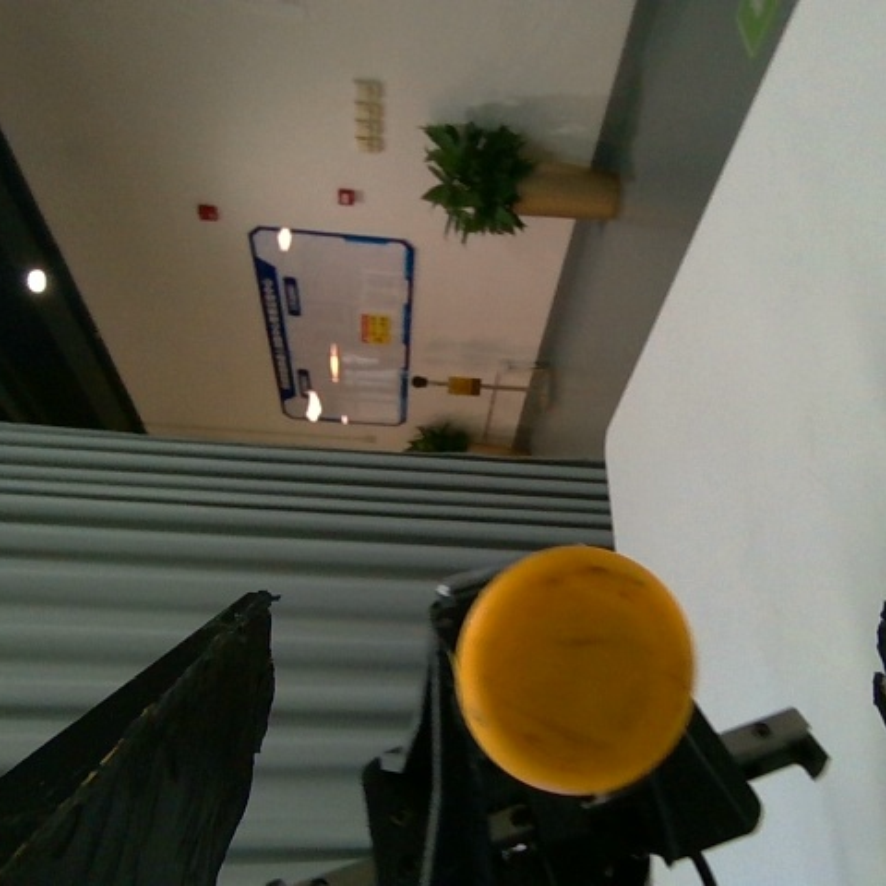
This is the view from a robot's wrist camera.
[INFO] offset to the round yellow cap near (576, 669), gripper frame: Right: 0.5cm; down: 2.4cm; forward: 1.3cm
